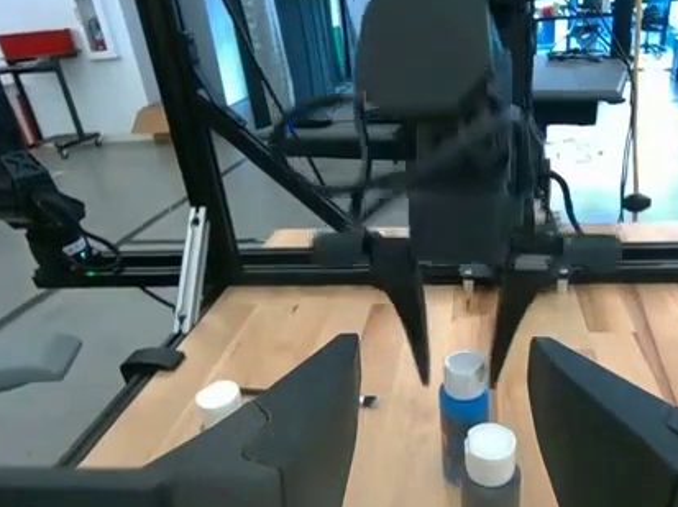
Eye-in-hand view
Does a leftward nudge carry the blue bottle located at (465, 383) away from the centre or toward the centre of the image?

toward the centre

With the gripper at the image centre, which of its sides is more likely to bump the blue bottle located at (465, 383), left or right?

right

Starting from the centre of the picture, which direction leads away from the white cap located at (491, 442), left or right?

left

